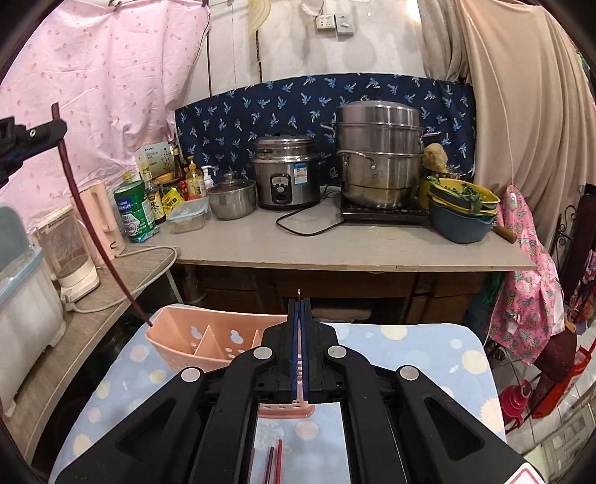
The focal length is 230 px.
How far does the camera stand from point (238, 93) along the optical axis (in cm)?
84.9

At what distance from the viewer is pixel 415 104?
0.756 meters

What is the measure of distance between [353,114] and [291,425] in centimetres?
71.2

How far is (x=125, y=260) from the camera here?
53.7 centimetres

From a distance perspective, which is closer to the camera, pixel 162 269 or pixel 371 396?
pixel 371 396

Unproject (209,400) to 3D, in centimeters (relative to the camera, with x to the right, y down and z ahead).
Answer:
(-3.0, 5.0, 6.1)

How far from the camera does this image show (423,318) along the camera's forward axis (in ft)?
2.341

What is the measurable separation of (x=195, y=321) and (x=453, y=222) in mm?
637

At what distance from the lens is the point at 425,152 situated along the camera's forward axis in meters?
0.663

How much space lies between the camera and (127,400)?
0.803ft

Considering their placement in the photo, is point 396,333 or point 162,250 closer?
point 396,333

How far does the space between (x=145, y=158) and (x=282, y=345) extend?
1112mm

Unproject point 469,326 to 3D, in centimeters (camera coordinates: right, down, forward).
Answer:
(69.2, 31.1, 71.9)

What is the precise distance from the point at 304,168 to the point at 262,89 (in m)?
0.472

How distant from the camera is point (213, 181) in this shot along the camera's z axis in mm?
1049

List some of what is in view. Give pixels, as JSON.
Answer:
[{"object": "thin metal utensil", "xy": [299, 293]}]

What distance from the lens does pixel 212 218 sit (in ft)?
2.698

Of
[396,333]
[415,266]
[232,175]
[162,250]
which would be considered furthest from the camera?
[232,175]
